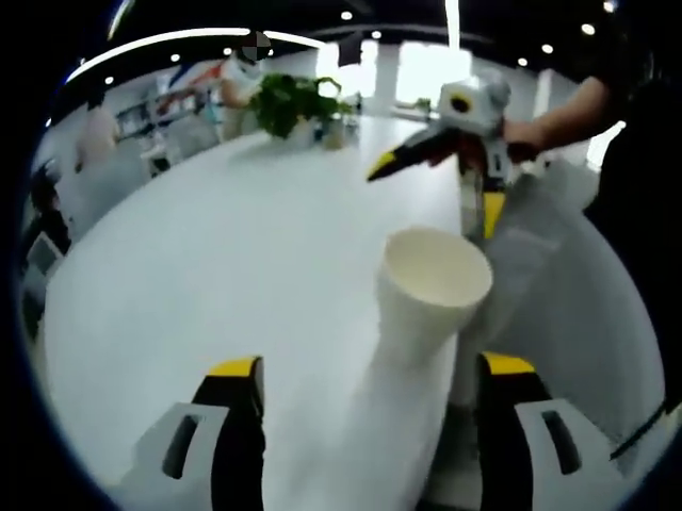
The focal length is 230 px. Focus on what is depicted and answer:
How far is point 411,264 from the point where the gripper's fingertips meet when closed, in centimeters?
6.2

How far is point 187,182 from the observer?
539 millimetres

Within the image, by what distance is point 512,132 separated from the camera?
206 millimetres

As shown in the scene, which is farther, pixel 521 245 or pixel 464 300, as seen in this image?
pixel 521 245

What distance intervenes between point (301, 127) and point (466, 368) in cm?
80.7

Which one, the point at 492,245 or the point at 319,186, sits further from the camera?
the point at 319,186

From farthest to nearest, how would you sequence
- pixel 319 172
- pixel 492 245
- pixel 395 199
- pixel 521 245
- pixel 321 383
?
pixel 319 172
pixel 395 199
pixel 492 245
pixel 521 245
pixel 321 383

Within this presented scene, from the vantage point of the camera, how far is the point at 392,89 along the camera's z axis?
153.09 inches

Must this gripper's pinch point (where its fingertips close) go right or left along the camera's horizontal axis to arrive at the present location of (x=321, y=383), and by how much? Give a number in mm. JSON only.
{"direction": "left", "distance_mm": 35}

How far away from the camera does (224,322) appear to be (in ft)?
0.704

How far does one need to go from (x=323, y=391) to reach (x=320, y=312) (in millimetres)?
88

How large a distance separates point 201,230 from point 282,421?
1.174ft

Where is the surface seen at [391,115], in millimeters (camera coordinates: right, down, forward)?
(419, -2215, 2911)

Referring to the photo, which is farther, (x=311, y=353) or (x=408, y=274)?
(x=311, y=353)

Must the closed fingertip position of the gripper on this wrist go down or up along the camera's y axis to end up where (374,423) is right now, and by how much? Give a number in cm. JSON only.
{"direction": "down", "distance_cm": 8.5}

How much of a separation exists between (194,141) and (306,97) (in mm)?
2165

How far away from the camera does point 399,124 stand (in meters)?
1.403

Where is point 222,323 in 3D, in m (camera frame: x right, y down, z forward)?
(-0.160, 0.070, 0.213)

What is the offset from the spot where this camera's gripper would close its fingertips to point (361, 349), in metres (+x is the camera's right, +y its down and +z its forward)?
(0.000, 0.035, 0.084)

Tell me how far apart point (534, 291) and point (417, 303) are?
16.5 centimetres

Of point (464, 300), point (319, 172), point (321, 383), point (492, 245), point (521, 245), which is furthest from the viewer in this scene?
point (319, 172)

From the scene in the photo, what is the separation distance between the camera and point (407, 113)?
275.7 centimetres

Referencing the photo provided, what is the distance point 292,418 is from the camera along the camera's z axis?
0.151 metres

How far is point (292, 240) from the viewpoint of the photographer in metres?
0.327

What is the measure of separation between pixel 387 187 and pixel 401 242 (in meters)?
0.365

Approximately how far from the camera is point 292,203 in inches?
16.26

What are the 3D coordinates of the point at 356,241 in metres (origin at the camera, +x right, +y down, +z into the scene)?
(-0.011, -0.030, 0.334)
